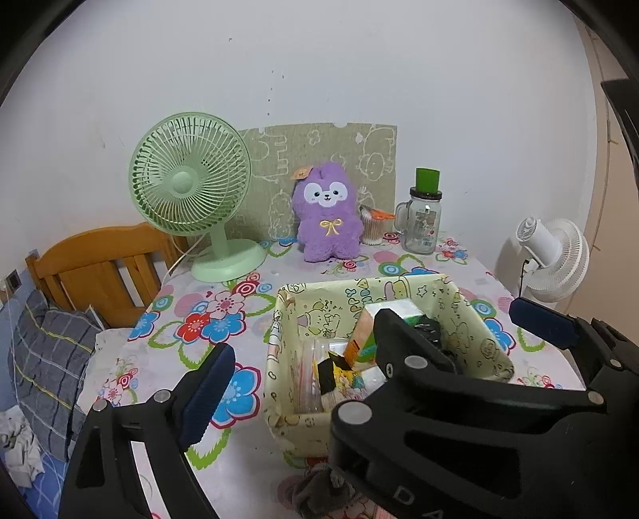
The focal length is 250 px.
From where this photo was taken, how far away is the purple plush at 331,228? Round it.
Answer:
About 48 centimeters from the camera.
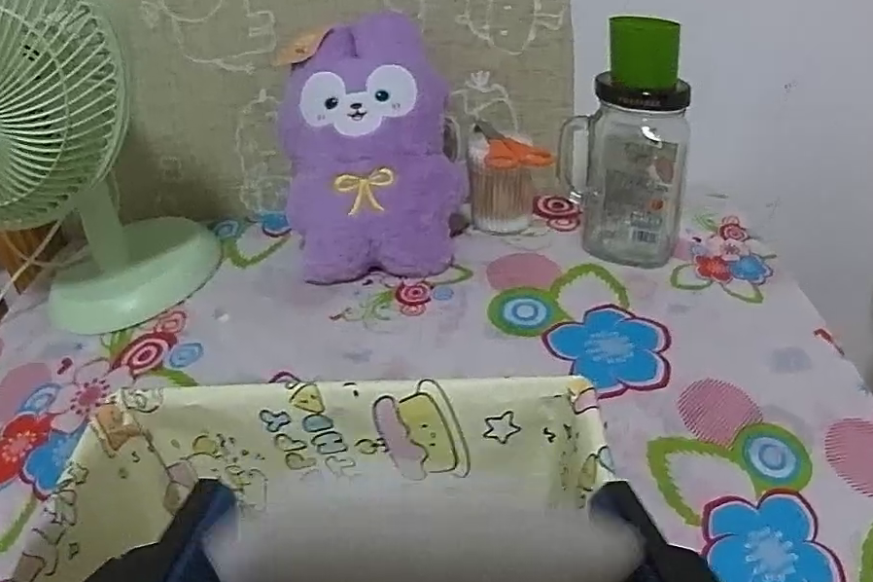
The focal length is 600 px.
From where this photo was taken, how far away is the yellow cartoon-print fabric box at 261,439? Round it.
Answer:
About 23 centimeters from the camera.
